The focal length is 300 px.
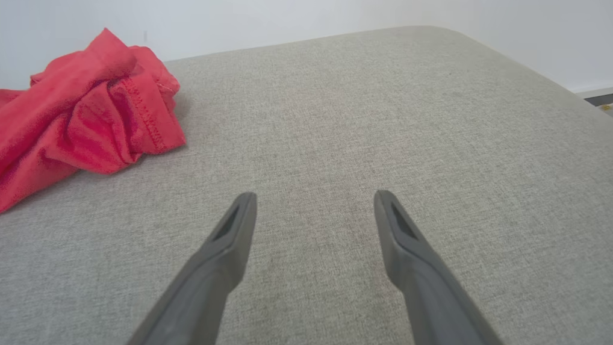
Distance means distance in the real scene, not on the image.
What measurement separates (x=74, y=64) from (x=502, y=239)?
0.910ft

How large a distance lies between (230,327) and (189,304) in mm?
69

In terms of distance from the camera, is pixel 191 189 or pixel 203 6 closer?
pixel 191 189

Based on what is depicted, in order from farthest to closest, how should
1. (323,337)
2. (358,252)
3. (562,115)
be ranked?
1. (562,115)
2. (358,252)
3. (323,337)

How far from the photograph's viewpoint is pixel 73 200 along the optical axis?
0.18 m

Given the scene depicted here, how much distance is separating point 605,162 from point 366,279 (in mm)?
180

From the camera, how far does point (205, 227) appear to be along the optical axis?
162 millimetres

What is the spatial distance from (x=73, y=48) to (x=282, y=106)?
1.576ft

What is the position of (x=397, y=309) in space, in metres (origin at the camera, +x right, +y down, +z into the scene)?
(0.040, 0.060, 0.124)

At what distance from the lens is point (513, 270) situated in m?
0.13

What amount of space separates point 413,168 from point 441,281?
12.2 cm

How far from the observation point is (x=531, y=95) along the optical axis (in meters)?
0.24

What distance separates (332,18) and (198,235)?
51.1cm

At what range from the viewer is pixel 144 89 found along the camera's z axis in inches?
7.55

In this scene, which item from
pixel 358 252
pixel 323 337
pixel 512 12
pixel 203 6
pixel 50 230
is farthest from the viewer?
pixel 512 12

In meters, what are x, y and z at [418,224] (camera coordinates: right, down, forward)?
(0.059, 0.027, 0.152)

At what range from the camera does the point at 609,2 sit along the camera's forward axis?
605 millimetres

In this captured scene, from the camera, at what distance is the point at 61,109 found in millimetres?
182

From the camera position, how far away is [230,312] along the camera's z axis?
129 millimetres

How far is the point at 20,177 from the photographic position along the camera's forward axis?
178 millimetres

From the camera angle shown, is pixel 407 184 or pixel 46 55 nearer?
pixel 407 184

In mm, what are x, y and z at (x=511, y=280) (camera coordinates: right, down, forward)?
(95, 50, 127)

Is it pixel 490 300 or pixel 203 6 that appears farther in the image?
pixel 203 6
